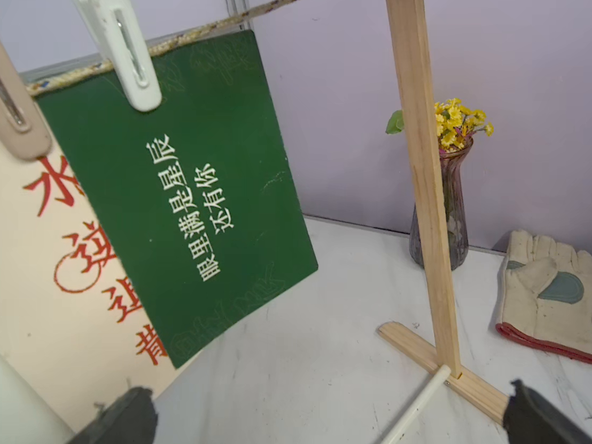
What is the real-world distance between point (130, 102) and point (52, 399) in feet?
0.402

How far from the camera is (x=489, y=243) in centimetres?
69.2

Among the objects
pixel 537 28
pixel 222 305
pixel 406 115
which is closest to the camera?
pixel 222 305

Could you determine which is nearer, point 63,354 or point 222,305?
point 63,354

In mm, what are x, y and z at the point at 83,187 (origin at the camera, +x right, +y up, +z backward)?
(-86, 14, -159)

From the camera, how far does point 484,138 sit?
592 millimetres

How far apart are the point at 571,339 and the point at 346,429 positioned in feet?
1.055

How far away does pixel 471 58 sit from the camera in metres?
0.540

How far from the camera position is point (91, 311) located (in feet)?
0.561

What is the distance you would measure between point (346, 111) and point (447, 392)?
498mm

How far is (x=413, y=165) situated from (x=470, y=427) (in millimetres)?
304

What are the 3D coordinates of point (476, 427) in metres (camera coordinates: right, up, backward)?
(0.213, -0.224, -0.410)

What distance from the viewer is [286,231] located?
0.746 ft

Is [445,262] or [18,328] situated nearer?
[18,328]

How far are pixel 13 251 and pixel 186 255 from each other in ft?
0.221

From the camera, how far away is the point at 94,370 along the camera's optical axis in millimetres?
177

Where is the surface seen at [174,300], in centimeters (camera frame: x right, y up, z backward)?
(-6.1, -3.7, -19.5)

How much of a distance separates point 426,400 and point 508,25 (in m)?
0.506

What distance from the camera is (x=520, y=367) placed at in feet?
1.483

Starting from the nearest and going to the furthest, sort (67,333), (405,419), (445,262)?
(67,333) < (445,262) < (405,419)

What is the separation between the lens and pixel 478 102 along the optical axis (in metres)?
0.567

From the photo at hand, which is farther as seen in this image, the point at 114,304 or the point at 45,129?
the point at 114,304

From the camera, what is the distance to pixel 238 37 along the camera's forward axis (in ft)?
0.601
